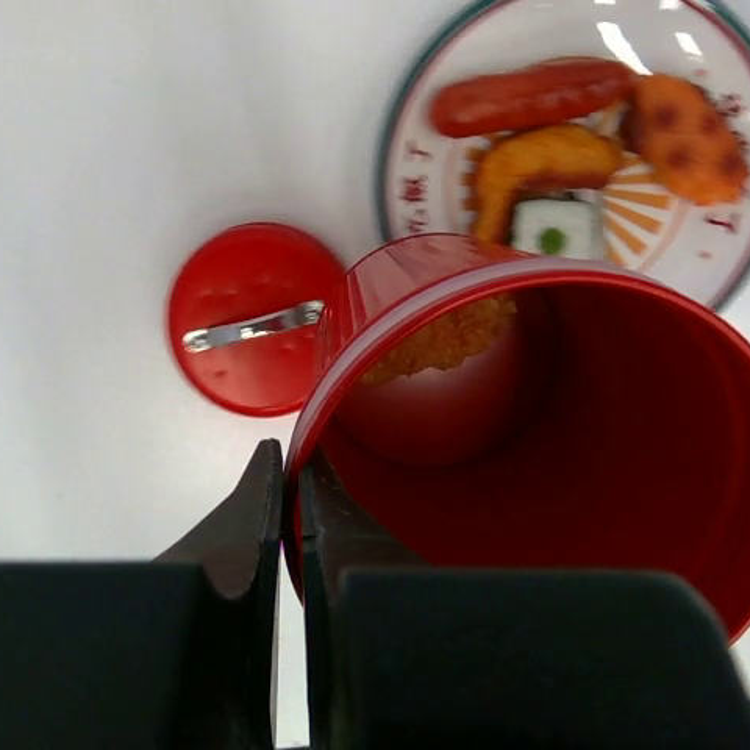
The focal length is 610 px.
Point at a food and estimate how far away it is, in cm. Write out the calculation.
Location: (550, 92)
Opposite edges: (432, 119), (635, 73)
Size in the image = √((635 - 432)² + (119 - 73)²) = 208 px
Physical size ≈ 9.5 cm
Depth = focal length × physical size / size in the image = 610 × 9.5 / 208 = 27.9 cm
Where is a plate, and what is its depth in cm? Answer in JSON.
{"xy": [700, 250], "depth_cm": 31.3}
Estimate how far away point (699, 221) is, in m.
0.313
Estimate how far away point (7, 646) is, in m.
0.031
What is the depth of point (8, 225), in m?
0.353
